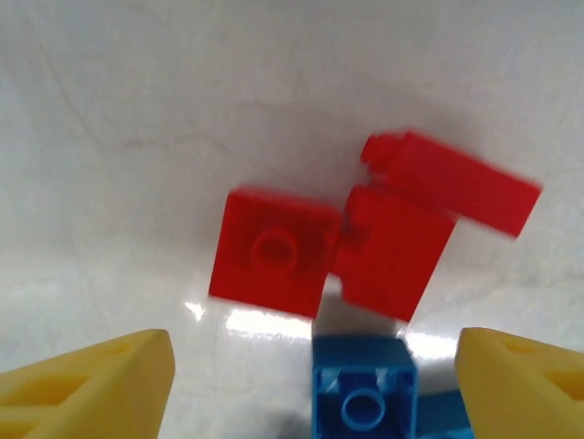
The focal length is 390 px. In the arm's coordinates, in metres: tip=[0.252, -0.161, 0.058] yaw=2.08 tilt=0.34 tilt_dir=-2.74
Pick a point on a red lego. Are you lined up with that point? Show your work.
Red lego: at (278, 236)
Spot straight below the gripper: (311, 316)
Error right in the image ≈ -0.009 m
Error up in the image ≈ 0.023 m
Image right, in the arm's axes = (cos(yaw), sin(yaw)) = (cos(2.08), sin(2.08)) = (-0.487, 0.873)
Image up, in the arm's axes = (-sin(yaw), cos(yaw)) = (-0.873, -0.487)
Move = error right × image right + error up × image up = -0.009 × (-0.487, 0.873) + 0.023 × (-0.873, -0.487) = (-0.016, -0.019) m
New position = tip + move = (0.252, -0.161) + (-0.016, -0.019) = (0.236, -0.180) m
Distance to move = √((-0.016)² + (-0.019)²) = 0.025 m
Lined up (within 0.02 m)? 0.025 ≥ 0.02, so no
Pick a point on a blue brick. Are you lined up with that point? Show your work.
Blue brick: at (363, 374)
Spot straight below the gripper: (311, 316)
Error right in the image ≈ 0.017 m
Error up in the image ≈ -0.022 m
Image right, in the arm's axes = (cos(yaw), sin(yaw)) = (cos(2.08), sin(2.08)) = (-0.487, 0.873)
Image up, in the arm's axes = (-sin(yaw), cos(yaw)) = (-0.873, -0.487)
Move = error right × image right + error up × image up = 0.017 × (-0.487, 0.873) + (-0.022) × (-0.873, -0.487) = (0.011, 0.026) m
New position = tip + move = (0.252, -0.161) + (0.011, 0.026) = (0.263, -0.135) m
Distance to move = √(0.011² + 0.026²) = 0.028 m
Lined up (within 0.02 m)? 0.028 ≥ 0.02, so no
